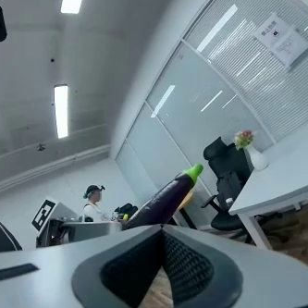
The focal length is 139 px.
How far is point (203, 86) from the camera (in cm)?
151.4
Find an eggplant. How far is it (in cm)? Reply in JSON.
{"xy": [166, 192], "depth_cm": 17.5}
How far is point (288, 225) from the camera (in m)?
1.068
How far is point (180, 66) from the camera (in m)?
1.608
